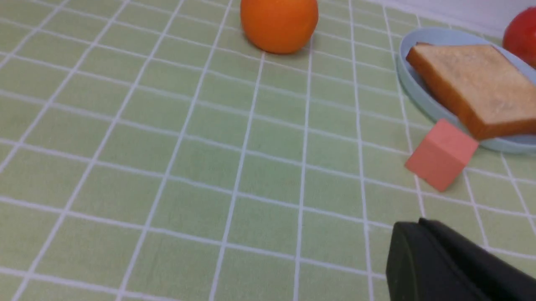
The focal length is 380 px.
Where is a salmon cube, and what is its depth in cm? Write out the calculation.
Pixel: (440, 154)
Edge pixels: (424, 179), (461, 130)
Size in the image = √((461 - 424)² + (179 - 130)²) = 61 px
True size ≈ 4.7 cm
Distance = focal length · true size / size in the image = 380 · 4.7 / 61 = 29.3 cm
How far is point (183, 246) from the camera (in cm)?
22.0
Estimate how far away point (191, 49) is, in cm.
34.6
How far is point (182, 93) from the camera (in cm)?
30.5
